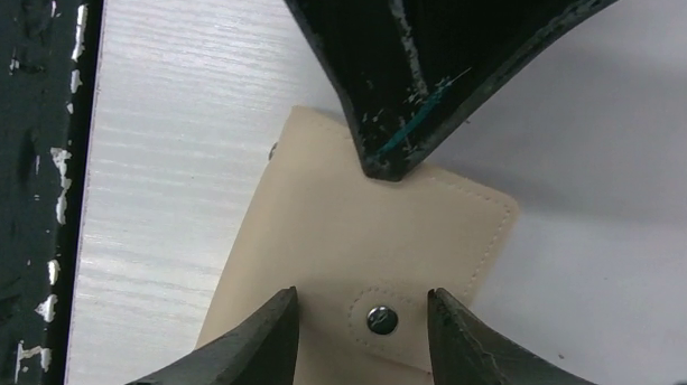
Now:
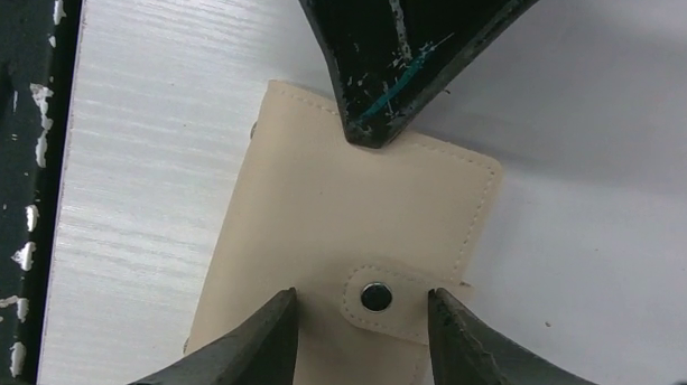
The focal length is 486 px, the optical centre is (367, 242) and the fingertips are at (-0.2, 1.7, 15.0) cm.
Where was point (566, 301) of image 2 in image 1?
[582, 331]
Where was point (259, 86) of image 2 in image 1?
[263, 137]
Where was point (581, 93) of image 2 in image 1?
[593, 132]
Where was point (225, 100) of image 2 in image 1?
[231, 152]
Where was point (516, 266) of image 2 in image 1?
[529, 298]
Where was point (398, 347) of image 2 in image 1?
[400, 374]
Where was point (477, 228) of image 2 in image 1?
[487, 265]
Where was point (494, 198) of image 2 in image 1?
[508, 235]
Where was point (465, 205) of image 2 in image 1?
[475, 243]
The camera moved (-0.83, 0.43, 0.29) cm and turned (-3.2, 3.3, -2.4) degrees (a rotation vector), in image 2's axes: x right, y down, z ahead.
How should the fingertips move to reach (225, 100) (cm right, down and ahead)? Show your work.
Same point in image 1: (231, 152)
Lens distortion: small
Without the rotation = (231, 152) rotated by (3.2, -3.3, 2.4) degrees = (203, 115)
Disparity in x = 203 − 225 = -22 px
Pixels from centre = 203 − 367 = -164 px
Depth = (focal length × move right − pixels from centre × move ahead) ÷ disparity = (486 × (-0.83) − (-164) × 0.29) ÷ (-22) = (-403.38 − (-47.56)) ÷ (-22) = -355.82 ÷ (-22) = 16.2 cm
Right of the camera = (x − centre x) × depth ÷ focal length = (225 − 367) × 16.2 ÷ 486 = -4.7 cm
Down from the camera = (y − centre y) × depth ÷ focal length = (100 − 242) × 16.2 ÷ 486 = -4.7 cm
From the fingertips = (right, down, depth) − fingertips = (-4.7, -4.7, 16.2) − (-0.2, 1.7, 15.0) = (-4.5, -6.4, 1.2) cm
Would the fingertips close on that exact spot? no
